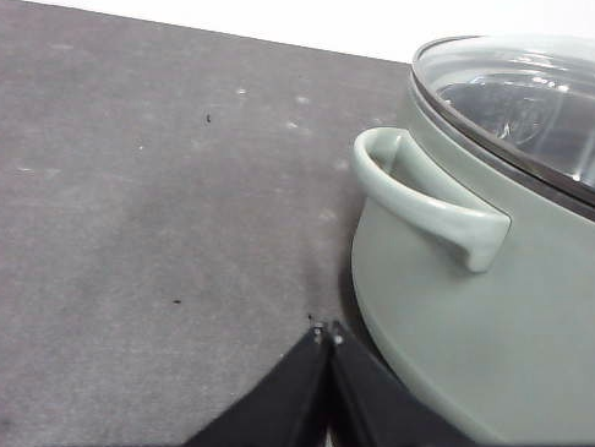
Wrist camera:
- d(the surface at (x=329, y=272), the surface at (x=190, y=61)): 37.5 centimeters
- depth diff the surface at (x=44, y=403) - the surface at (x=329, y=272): -10.6 centimeters
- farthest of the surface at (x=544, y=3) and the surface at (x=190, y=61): the surface at (x=544, y=3)
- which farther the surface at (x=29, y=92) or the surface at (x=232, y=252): the surface at (x=29, y=92)
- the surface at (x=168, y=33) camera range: 70.2 centimeters
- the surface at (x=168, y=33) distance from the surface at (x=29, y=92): 24.7 centimeters
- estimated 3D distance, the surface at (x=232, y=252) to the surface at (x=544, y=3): 64.3 centimeters
